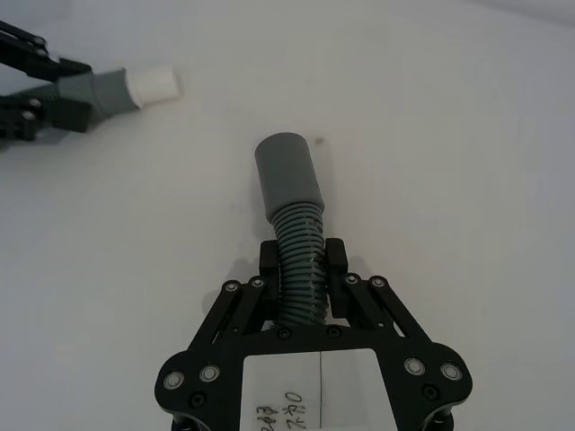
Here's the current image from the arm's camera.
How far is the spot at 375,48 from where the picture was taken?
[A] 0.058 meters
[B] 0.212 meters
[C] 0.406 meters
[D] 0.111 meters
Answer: B
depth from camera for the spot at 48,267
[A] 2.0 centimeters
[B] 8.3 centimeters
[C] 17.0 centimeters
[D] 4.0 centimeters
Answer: C
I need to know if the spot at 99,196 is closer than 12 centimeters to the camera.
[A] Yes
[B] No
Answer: B
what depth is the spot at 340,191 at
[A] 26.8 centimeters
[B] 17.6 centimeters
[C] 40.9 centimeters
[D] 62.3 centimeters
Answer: B
